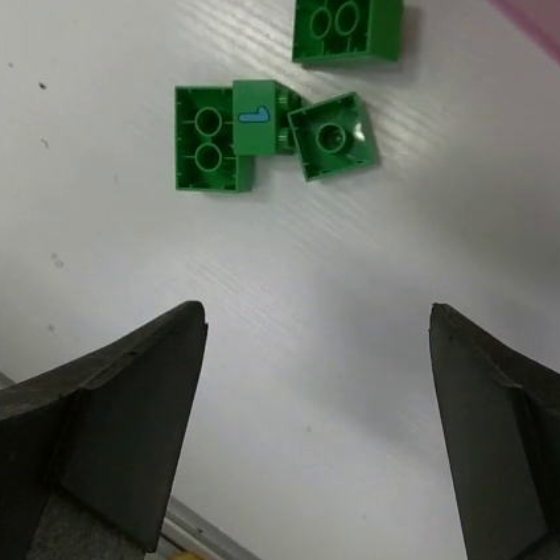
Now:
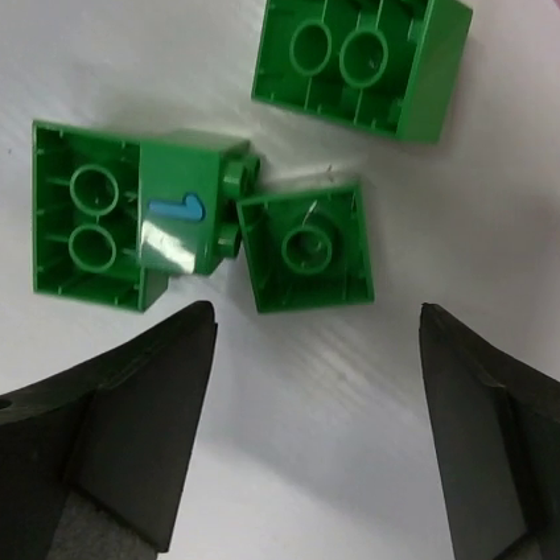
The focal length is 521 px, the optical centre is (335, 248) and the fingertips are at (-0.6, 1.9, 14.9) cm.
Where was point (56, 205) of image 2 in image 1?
[187, 137]
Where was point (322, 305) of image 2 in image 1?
[344, 168]
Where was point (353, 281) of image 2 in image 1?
[359, 151]
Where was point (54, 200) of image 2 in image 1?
[186, 134]
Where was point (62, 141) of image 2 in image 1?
[190, 98]
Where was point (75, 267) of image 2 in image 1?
[199, 170]
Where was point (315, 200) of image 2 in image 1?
[332, 105]
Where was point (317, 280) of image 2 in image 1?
[338, 153]
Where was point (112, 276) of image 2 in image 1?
[220, 172]
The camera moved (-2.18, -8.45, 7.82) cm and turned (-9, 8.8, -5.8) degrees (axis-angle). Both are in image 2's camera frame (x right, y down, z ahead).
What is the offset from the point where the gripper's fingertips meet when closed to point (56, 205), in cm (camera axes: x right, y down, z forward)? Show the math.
Match in image 1: (187, 137)
Lens distortion: small
With the camera's turn undone = (187, 137) rotated by (9, -8.8, 5.8) degrees = (103, 18)
Shift in y = 18 − 205 = -187 px
Pixels from centre = 18 − 248 = -230 px
Depth = (focal length × move down − pixels from centre × move ahead) / shift = (521 × (-8.45) − (-230) × 7.82) / (-187) = (-4402.45 − (-1798.6)) / (-187) = -2603.85 / (-187) = 13.9 cm
Right of the camera = (x − centre x) × depth / focal length = (56 − 335) × 13.9 / 521 = -7.4 cm
Down from the camera = (y − centre y) × depth / focal length = (205 − 248) × 13.9 / 521 = -1.1 cm
From the fingertips = (right, down, depth) − fingertips = (-7.4, -1.1, 13.9) − (-0.6, 1.9, 14.9) = (-6.8, -3.0, -1.0) cm
Between the fingers? no
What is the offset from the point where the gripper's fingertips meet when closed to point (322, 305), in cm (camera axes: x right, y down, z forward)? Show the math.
Match in image 1: (344, 168)
Lens distortion: small
With the camera's turn undone = (344, 168) rotated by (9, -8.8, 5.8) degrees = (275, 78)
Shift in y = 78 − 305 = -227 px
Pixels from centre = 78 − 248 = -170 px
Depth = (focal length × move down − pixels from centre × move ahead) / shift = (521 × (-8.45) − (-170) × 7.82) / (-227) = (-4402.45 − (-1329.4)) / (-227) = -3073.05 / (-227) = 13.5 cm
Right of the camera = (x − centre x) × depth / focal length = (322 − 335) × 13.5 / 521 = -0.3 cm
Down from the camera = (y − centre y) × depth / focal length = (305 − 248) × 13.5 / 521 = 1.5 cm
From the fingertips = (right, down, depth) − fingertips = (-0.3, 1.5, 13.5) − (-0.6, 1.9, 14.9) = (0.3, -0.4, -1.4) cm
Between the fingers? maybe
